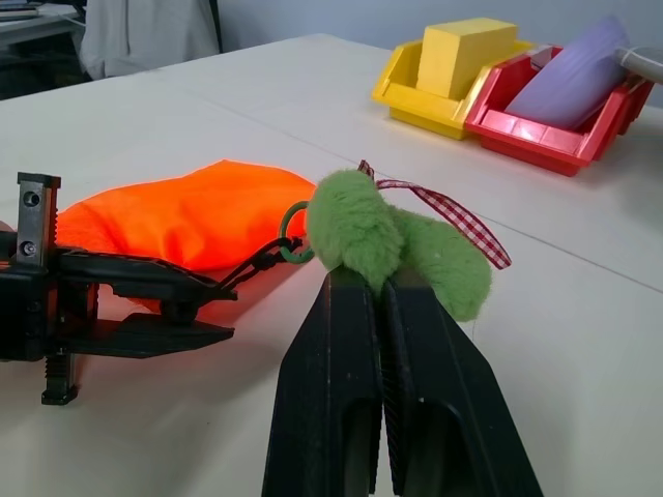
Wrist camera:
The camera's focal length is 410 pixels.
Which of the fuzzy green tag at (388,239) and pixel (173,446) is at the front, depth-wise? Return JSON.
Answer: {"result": "fuzzy green tag at (388,239)"}
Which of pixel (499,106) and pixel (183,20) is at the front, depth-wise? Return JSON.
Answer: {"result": "pixel (499,106)"}
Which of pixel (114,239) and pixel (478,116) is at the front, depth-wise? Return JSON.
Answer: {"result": "pixel (114,239)"}
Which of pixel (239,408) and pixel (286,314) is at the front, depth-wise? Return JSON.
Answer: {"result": "pixel (239,408)"}
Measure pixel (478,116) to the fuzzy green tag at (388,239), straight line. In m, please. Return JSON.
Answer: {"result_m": 0.357}
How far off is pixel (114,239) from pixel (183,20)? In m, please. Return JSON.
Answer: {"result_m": 1.031}
